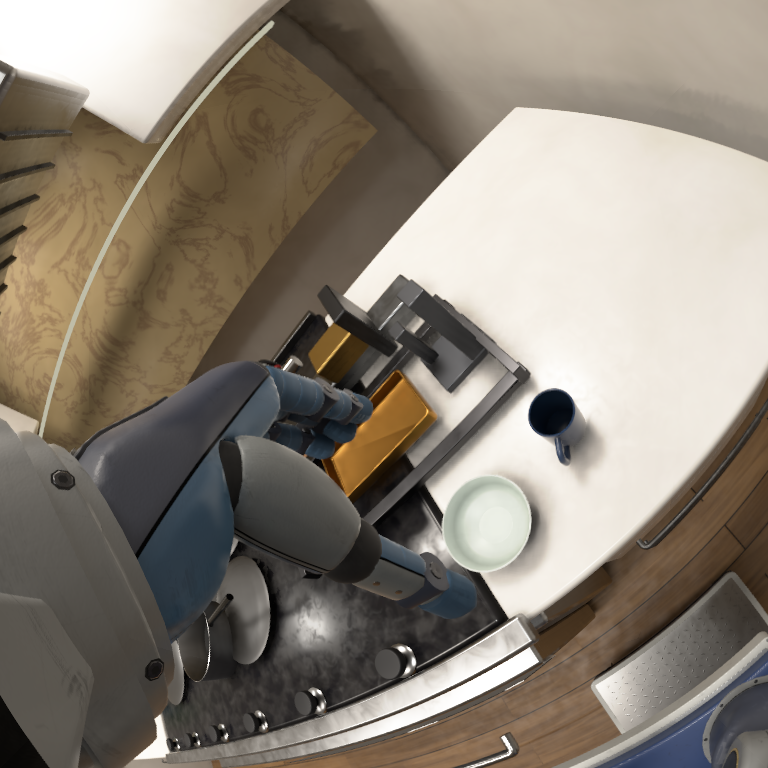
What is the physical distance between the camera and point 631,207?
0.606 m

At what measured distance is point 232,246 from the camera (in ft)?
6.179

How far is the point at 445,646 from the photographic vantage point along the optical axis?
55.3cm

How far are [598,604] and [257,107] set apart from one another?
2686mm

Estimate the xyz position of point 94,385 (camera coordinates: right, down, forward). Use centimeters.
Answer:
(-188.3, 1.0, 194.4)

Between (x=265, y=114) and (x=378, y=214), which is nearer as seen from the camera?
(x=265, y=114)

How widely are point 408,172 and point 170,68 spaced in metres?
1.887

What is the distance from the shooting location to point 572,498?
1.700ft

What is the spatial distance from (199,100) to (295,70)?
0.545 metres

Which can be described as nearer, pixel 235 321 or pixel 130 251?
pixel 130 251

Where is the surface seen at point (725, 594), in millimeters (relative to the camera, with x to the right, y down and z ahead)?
(1036, 639, 672)

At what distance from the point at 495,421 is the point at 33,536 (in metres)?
0.690

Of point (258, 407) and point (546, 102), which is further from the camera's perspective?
point (546, 102)

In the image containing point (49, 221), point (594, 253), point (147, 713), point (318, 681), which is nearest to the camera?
point (147, 713)

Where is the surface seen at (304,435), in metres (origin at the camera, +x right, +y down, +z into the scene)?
(-0.038, 0.025, 0.176)

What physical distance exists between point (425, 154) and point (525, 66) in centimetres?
160.1

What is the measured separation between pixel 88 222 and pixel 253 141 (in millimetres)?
985

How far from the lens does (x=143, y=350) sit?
1987 mm

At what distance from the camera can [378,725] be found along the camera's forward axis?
0.733 metres

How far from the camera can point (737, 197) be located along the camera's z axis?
1.417ft

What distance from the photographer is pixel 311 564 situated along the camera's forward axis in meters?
0.081

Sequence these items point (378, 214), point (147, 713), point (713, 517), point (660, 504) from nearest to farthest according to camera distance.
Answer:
point (147, 713) → point (660, 504) → point (713, 517) → point (378, 214)

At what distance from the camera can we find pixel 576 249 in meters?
0.673
